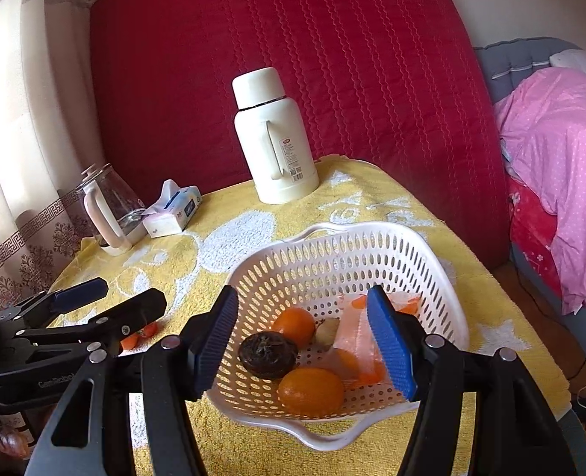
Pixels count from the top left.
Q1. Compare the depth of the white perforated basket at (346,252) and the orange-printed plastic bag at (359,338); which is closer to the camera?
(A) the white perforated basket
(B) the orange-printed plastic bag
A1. (B)

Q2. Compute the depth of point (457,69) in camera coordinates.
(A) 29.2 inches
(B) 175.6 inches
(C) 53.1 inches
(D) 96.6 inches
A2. (A)

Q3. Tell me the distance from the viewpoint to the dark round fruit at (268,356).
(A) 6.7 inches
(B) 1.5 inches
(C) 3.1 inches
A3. (A)

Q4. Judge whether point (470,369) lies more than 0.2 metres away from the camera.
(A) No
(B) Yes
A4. (A)

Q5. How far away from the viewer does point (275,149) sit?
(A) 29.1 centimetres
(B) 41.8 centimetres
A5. (B)

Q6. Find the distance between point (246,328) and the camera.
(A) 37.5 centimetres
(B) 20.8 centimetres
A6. (B)

